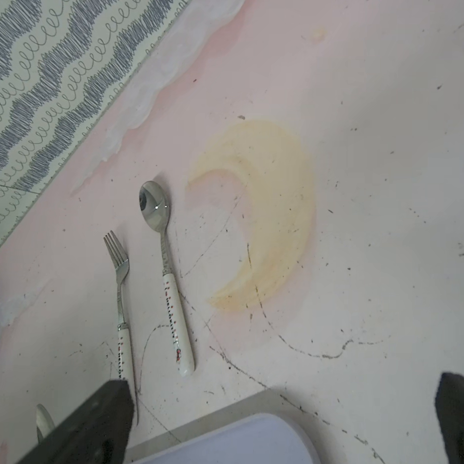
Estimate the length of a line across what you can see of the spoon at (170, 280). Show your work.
True span ≈ 17.3 cm
Edge pixels: (148, 181), (191, 372)
Apparent span = sqrt((191 - 148)^2 + (372 - 181)^2) = 196 px
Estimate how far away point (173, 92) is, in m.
0.380
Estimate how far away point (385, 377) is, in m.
0.186
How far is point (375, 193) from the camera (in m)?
0.212
